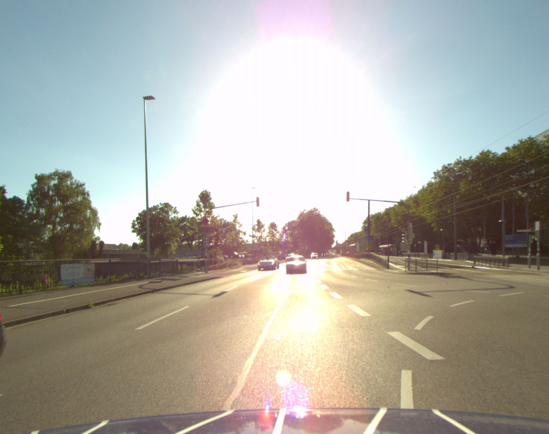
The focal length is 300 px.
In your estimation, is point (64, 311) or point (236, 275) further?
point (236, 275)

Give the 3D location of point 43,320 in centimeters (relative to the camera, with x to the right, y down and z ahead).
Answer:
(-618, 279, 780)

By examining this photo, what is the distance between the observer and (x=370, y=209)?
1679 inches

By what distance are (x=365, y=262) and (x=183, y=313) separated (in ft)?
108

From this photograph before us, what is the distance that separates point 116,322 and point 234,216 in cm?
3770

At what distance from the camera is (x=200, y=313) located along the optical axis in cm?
854

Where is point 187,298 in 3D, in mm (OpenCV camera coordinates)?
(-3494, 3306, 11687)

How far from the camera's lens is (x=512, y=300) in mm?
9176

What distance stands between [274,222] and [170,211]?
23.4 metres

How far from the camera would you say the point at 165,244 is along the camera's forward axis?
2556 inches

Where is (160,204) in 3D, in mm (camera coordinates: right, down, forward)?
(-26529, -2546, 70902)

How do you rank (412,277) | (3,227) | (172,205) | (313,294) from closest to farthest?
(313,294) → (412,277) → (3,227) → (172,205)

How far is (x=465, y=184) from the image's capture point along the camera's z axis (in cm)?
6258

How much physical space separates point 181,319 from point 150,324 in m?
0.77

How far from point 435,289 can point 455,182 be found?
53.7 meters

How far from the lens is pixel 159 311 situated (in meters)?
9.17

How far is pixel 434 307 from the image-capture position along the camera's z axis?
8498 millimetres

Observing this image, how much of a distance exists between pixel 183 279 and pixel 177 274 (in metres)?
5.60

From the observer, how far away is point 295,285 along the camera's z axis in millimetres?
15489

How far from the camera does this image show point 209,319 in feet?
25.2

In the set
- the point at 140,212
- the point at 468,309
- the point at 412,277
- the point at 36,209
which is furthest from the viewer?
the point at 140,212

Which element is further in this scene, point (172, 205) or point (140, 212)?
point (172, 205)

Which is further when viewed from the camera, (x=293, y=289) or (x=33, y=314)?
(x=293, y=289)
